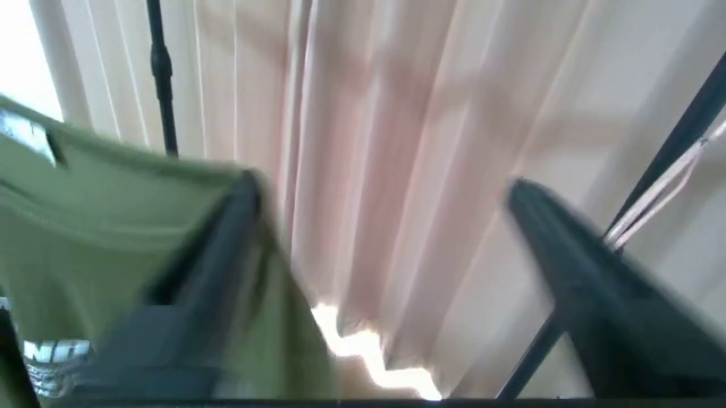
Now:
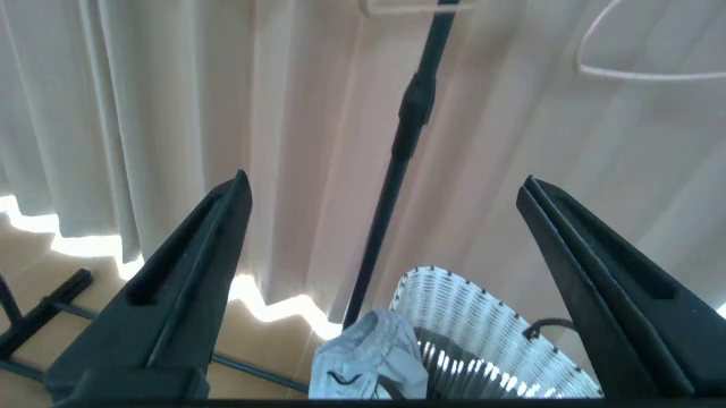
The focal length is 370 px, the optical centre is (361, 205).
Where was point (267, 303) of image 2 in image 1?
[386, 367]
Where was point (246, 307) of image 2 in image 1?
[365, 366]
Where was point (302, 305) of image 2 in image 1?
[419, 379]
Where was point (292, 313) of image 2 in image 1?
[408, 385]
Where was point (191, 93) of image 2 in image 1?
[358, 173]
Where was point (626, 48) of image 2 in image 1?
out of view
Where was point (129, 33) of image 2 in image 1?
[320, 123]
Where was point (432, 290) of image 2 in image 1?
out of view
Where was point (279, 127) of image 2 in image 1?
[431, 213]
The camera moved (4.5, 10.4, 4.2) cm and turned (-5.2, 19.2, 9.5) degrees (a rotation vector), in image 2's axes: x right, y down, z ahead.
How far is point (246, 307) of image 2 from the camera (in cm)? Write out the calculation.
In image 1: (365, 366)
Lens distortion: small
With the camera's turn undone = (365, 366) rotated by (5.2, -19.2, -9.5) degrees = (264, 341)
Disparity in y = 341 - 307 = 34 px
Pixels from centre = 341 - 205 = 136 px
Depth = (focal length * move down - pixels from centre * move ahead) / disparity = (370 * 10.4 - 136 * 4.2) / 34 = (3848 - 571.2) / 34 = 3276.8 / 34 = 96.4 cm
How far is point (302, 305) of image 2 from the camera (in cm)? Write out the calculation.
In image 1: (419, 379)
Lens distortion: small
With the camera's turn undone = (419, 379) rotated by (5.2, -19.2, -9.5) degrees = (319, 337)
Disparity in y = 337 - 305 = 32 px
Pixels from centre = 337 - 205 = 132 px
Depth = (focal length * move down - pixels from centre * move ahead) / disparity = (370 * 10.4 - 132 * 4.2) / 32 = (3848 - 554.4) / 32 = 3293.6 / 32 = 102.9 cm
